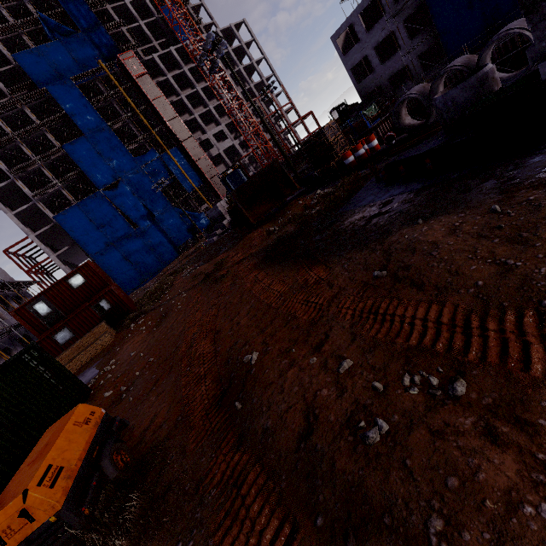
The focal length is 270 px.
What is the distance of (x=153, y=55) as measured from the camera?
51.2 meters

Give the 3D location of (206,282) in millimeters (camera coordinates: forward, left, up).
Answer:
(12617, 3056, -453)

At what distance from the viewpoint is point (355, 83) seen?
38.7 meters

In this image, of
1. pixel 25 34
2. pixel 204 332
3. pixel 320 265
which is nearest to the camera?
pixel 320 265

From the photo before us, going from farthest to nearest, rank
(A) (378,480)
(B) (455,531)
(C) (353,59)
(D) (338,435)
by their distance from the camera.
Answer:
(C) (353,59) > (D) (338,435) > (A) (378,480) > (B) (455,531)

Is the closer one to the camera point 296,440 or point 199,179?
point 296,440

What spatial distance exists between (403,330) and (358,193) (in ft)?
25.9

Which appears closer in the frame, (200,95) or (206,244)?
(206,244)

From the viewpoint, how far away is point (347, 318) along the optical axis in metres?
4.23

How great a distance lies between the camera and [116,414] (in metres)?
6.96

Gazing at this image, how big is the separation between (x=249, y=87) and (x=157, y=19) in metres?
21.6

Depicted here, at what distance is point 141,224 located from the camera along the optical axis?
47531 mm

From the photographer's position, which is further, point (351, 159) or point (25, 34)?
point (25, 34)

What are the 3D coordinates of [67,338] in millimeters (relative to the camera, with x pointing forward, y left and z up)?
(18672, 14033, -4464)

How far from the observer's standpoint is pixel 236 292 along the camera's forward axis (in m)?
9.19

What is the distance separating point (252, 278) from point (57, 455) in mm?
6302

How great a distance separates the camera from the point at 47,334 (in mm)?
18141

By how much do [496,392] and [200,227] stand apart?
53.9m

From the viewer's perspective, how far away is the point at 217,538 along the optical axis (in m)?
2.56

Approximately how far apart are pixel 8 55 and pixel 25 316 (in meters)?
52.3

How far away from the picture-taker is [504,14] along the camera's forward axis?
24.5 metres

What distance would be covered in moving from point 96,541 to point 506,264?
574cm

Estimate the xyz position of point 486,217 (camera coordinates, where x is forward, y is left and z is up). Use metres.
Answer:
(4.18, -3.27, 0.84)
